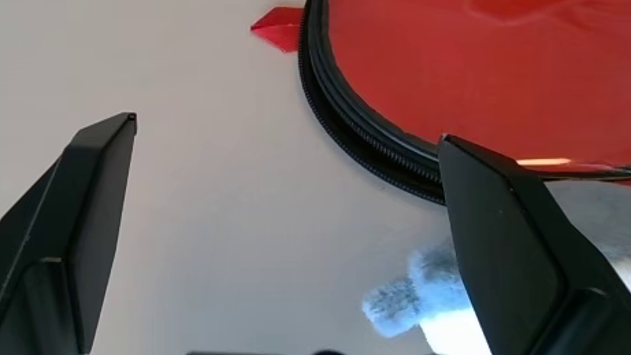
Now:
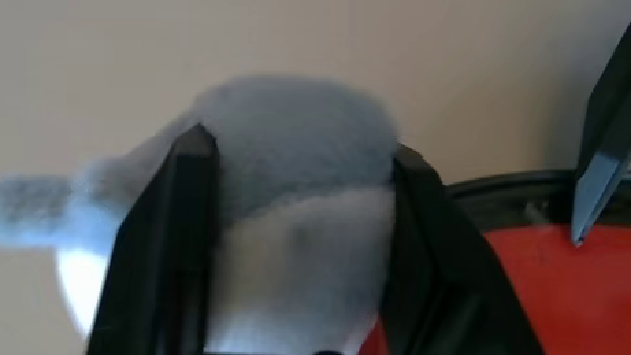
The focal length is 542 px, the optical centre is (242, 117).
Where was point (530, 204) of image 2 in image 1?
out of view
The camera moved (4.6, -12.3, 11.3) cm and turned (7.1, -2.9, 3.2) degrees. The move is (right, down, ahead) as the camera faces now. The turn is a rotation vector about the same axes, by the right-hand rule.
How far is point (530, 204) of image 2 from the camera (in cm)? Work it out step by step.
Match in image 1: out of view, so can't triangulate
Depth ~ 18.1 cm
